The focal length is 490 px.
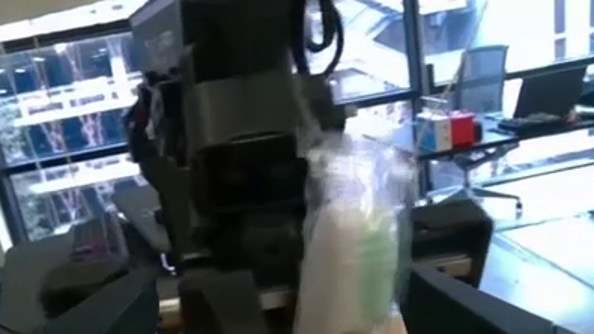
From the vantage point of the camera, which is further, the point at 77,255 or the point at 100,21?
the point at 100,21

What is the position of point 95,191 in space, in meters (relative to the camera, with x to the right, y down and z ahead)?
(-1.537, 0.187, 3.560)

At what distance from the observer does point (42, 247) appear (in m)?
1.24

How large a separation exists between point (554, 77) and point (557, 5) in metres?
1.64

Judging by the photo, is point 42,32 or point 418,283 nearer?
point 418,283

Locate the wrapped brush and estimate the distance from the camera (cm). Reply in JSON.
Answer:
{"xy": [354, 276], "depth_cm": 10.0}

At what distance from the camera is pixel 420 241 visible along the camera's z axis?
0.21m

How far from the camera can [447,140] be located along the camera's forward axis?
231.3 cm

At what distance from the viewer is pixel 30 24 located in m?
3.23

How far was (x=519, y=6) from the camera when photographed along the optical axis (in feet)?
12.75

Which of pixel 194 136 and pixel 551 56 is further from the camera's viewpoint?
pixel 551 56

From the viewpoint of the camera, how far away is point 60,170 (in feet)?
11.45

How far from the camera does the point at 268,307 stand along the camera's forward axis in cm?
19.9

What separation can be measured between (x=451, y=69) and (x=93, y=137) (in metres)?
2.75

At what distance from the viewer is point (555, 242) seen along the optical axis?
308.9 cm

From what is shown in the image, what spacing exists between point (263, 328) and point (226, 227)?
0.161ft

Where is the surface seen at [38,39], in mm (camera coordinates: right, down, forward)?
(-1820, -898, 3290)

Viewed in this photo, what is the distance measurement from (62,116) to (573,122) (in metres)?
3.17
